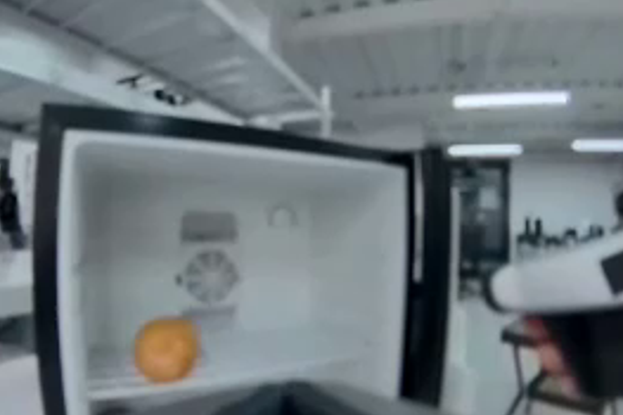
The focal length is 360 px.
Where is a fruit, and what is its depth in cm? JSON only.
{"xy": [164, 352], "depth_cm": 32.2}
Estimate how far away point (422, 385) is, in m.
0.41
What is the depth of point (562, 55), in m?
2.91
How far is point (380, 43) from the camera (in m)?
3.16
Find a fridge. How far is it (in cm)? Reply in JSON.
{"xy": [233, 252], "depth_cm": 54.2}
